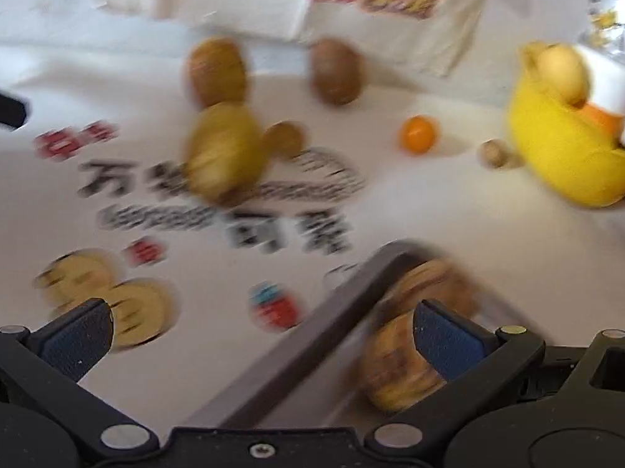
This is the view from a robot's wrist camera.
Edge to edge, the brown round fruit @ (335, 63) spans 4.8cm.
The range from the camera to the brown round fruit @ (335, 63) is 40.4cm.
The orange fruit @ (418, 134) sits 39.3cm from the camera.
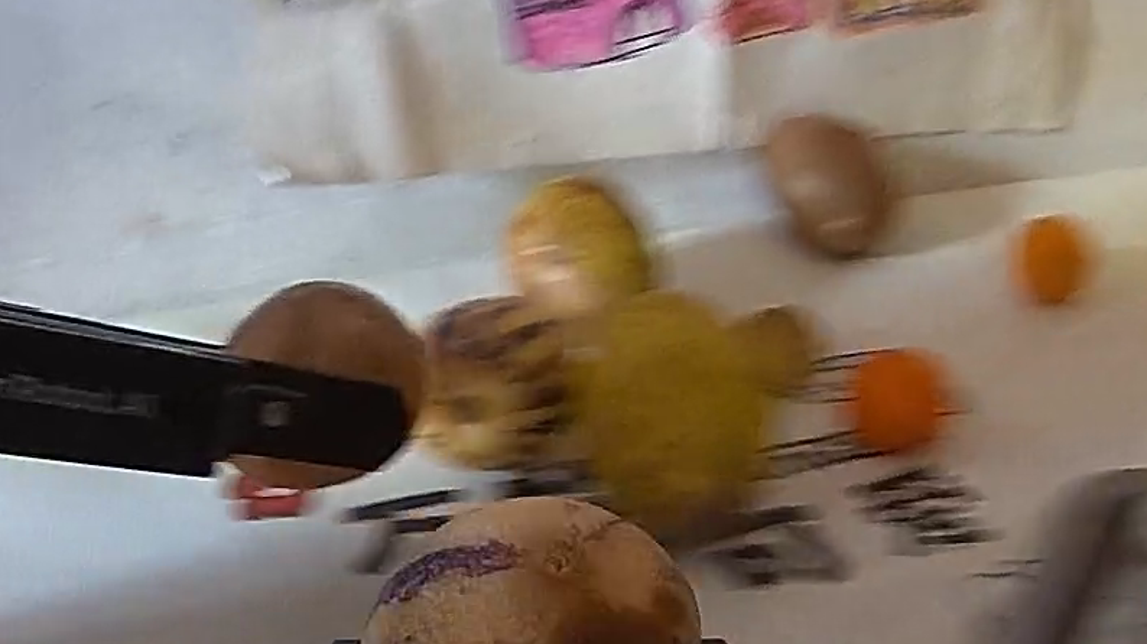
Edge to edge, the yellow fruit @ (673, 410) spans 4.6cm.
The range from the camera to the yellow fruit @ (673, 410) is 26.4cm.
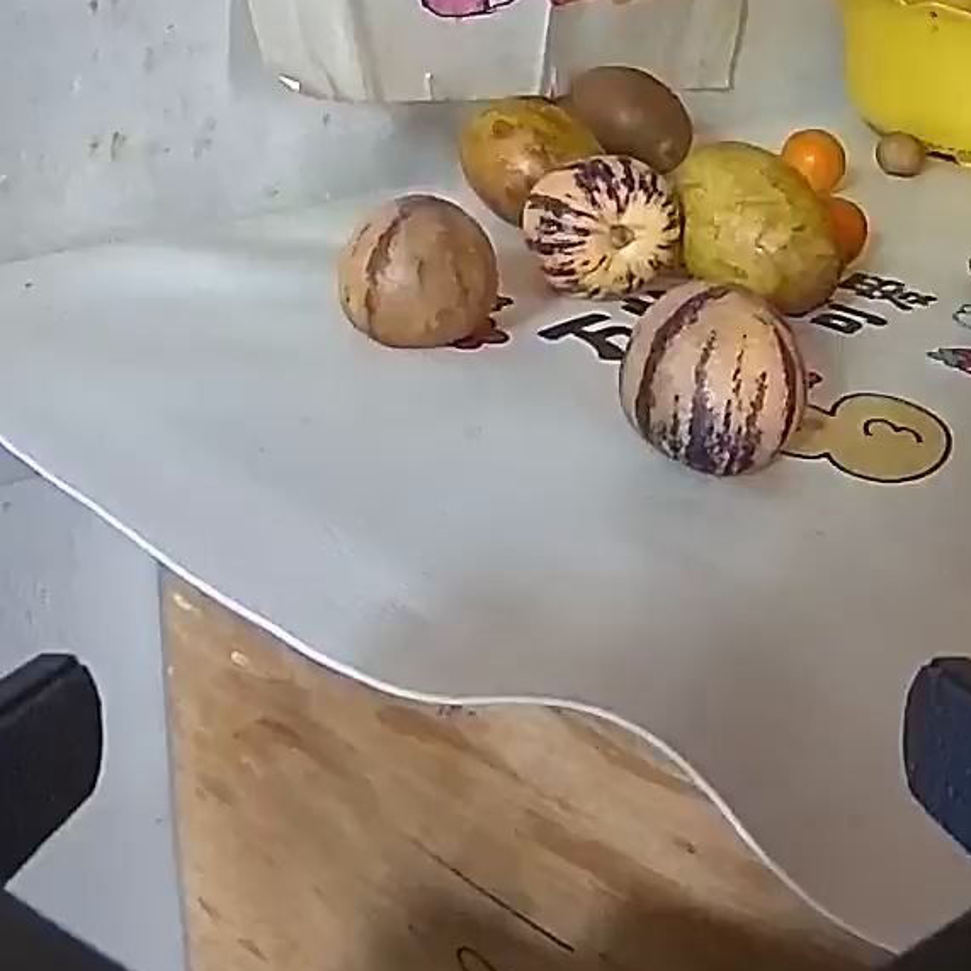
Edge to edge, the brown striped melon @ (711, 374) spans 4.9cm.
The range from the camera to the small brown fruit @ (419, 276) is 37.1cm.
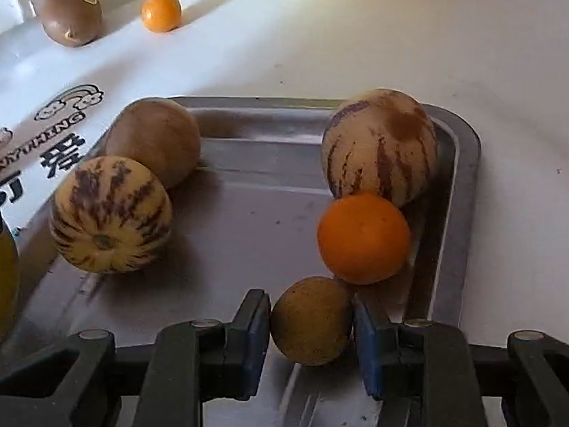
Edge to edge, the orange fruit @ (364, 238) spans 3.3cm.
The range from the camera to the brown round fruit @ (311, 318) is 13.5cm.
